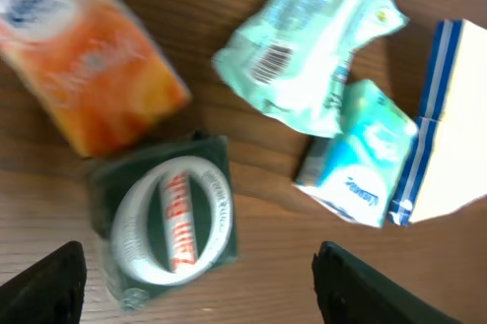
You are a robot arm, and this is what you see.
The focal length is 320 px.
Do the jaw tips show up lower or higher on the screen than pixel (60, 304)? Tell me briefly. In the 2D image, the jaw tips appear higher than pixel (60, 304).
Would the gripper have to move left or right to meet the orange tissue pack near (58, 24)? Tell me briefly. Looks like left.
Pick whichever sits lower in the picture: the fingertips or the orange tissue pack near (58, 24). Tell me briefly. In the picture, the fingertips appear lower than the orange tissue pack near (58, 24).
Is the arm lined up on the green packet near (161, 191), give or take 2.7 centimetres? yes
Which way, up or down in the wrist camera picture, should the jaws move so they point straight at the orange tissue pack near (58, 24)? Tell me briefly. In the picture, up.
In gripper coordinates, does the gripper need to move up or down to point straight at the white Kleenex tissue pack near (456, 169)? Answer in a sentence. Move down.
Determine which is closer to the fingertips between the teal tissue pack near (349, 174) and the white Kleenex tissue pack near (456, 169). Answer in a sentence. The teal tissue pack — that one's closer.
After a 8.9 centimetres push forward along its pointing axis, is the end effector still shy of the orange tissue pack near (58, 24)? no
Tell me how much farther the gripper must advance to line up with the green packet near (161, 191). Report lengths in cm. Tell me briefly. Estimated 4.3 centimetres.
